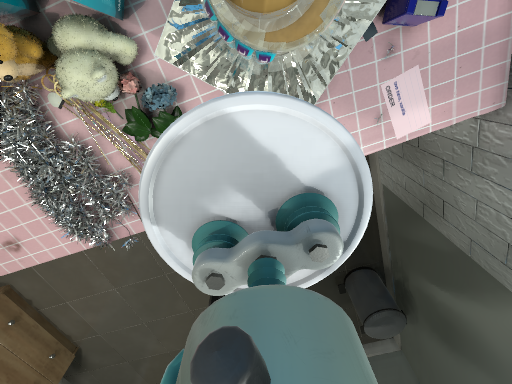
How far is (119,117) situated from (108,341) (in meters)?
2.250

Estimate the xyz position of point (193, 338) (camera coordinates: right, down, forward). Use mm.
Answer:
(-16, 38, 62)

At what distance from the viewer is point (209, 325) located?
6.0cm

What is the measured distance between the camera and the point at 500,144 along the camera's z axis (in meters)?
0.556

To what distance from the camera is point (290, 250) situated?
0.104 m

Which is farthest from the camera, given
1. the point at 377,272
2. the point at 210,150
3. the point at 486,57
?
the point at 377,272

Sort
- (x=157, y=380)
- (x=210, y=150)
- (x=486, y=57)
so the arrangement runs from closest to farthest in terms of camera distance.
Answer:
(x=210, y=150) < (x=486, y=57) < (x=157, y=380)

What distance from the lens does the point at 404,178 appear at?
3.434 feet

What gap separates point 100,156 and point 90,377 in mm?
2723

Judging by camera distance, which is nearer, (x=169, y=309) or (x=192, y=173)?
(x=192, y=173)

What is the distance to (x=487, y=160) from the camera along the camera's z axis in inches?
23.78

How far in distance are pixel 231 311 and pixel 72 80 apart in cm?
48.9

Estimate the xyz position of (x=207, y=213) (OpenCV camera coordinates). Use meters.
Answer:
(-0.025, 0.011, 0.127)

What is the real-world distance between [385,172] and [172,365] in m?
1.333

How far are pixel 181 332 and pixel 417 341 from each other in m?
1.705

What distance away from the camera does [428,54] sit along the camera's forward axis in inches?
18.46

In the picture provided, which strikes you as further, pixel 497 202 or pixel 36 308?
pixel 36 308

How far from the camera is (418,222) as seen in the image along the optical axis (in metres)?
1.057

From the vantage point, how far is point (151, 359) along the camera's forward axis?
2131 mm

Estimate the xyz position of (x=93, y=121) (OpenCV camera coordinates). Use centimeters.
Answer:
(-33.9, -14.7, 50.6)

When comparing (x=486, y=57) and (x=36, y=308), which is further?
(x=36, y=308)

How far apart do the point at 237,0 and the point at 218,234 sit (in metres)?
0.222

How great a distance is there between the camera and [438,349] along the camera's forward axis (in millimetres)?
1267
